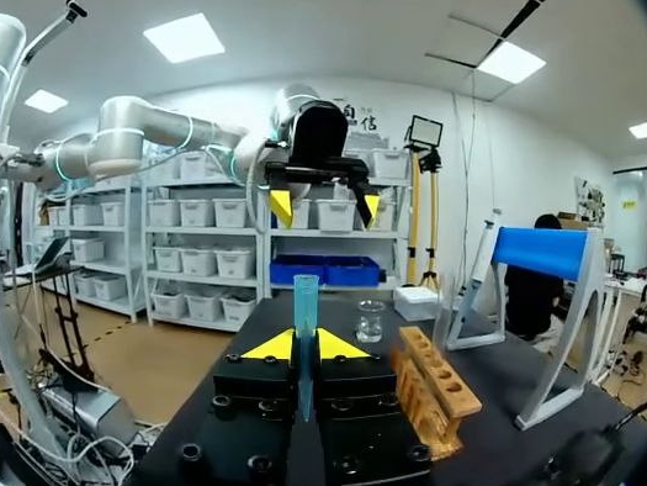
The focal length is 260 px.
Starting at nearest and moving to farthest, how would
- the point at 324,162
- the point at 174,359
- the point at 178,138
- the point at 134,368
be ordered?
the point at 324,162 < the point at 178,138 < the point at 134,368 < the point at 174,359

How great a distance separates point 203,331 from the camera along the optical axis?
83.59 inches

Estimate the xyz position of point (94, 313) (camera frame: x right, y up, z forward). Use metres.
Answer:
(-2.518, -0.817, 1.961)

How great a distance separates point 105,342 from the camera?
4.931 feet

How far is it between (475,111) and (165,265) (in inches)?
148.35

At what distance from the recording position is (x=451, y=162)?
2491mm

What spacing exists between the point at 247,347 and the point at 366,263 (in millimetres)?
1878

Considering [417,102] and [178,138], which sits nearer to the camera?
[178,138]

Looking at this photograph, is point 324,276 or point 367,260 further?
point 367,260

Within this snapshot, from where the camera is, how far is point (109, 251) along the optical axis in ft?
8.040

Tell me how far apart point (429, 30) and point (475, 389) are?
2.363 meters

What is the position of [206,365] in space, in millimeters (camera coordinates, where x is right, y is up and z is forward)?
(-818, -882, 1568)

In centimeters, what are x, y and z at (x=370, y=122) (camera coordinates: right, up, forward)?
(49.8, 123.6, 246.0)

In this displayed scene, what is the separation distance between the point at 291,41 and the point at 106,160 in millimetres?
2149

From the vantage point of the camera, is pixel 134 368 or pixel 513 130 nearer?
pixel 134 368

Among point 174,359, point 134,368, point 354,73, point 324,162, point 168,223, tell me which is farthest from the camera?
point 354,73

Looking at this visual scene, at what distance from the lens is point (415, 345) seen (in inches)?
13.96

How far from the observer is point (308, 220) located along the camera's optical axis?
82.69 inches

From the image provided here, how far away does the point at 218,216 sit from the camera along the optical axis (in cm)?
200.1

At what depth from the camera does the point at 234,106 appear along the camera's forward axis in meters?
2.434

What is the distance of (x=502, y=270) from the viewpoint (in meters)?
0.472

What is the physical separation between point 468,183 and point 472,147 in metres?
0.439

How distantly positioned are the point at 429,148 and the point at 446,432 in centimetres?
198.7
